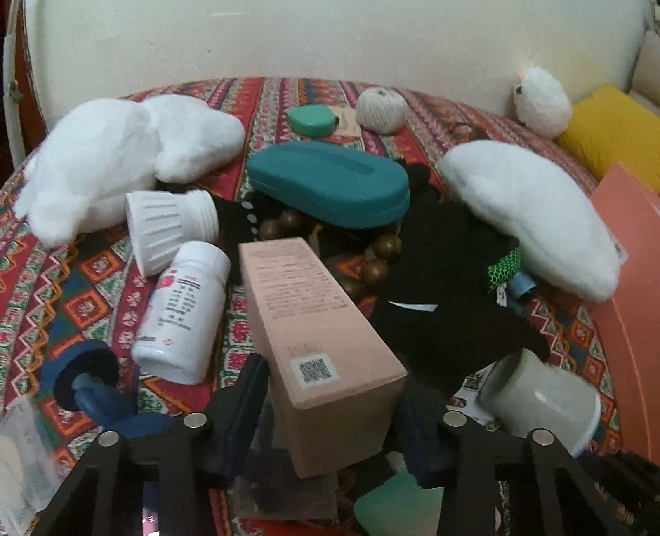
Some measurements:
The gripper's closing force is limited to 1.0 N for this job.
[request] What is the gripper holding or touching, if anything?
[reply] The gripper appears to be holding a light pink cardboard box between its jaws.
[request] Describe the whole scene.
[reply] Many mixed items are spread over a patterned, mostly red cloth in front of a pale wall. They include fluffy white objects, a teal case, a white bottle, a light pink box, a ball of string and a pale cup lying on its side. Dark gripper jaws reach in from the bottom, and a yellow cushion is at the right.
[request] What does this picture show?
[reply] It shows a dark robot gripper in front of a cluttered collection of household items on a colourful patterned cloth.
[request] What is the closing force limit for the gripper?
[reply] The closing force limit is 1.0 N.
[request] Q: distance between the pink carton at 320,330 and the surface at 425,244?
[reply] about 11.4 cm
